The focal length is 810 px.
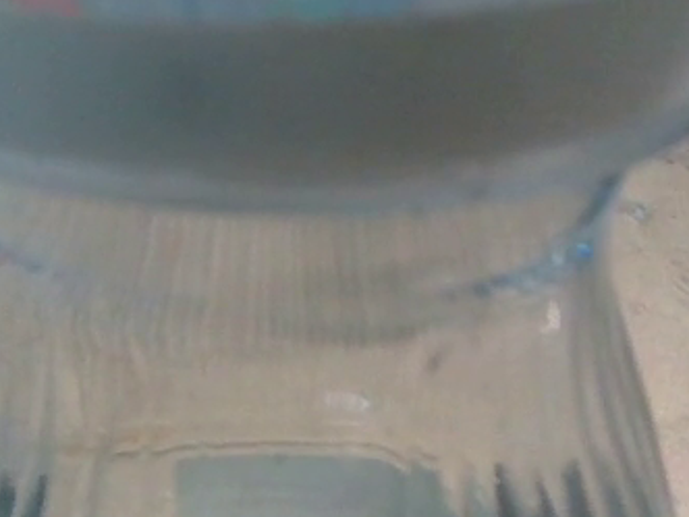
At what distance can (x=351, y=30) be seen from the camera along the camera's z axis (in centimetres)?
30.3

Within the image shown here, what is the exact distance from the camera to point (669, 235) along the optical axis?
0.390m

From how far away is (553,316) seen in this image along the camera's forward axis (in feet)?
1.022

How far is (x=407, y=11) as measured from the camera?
315 millimetres

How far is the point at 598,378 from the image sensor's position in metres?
0.291

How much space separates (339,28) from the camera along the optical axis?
301 millimetres

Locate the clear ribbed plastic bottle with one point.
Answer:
(283, 341)

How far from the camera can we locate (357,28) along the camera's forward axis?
0.999 ft

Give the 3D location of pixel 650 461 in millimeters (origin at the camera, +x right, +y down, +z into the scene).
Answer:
(94, 63, 265)

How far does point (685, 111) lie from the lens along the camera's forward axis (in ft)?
1.633
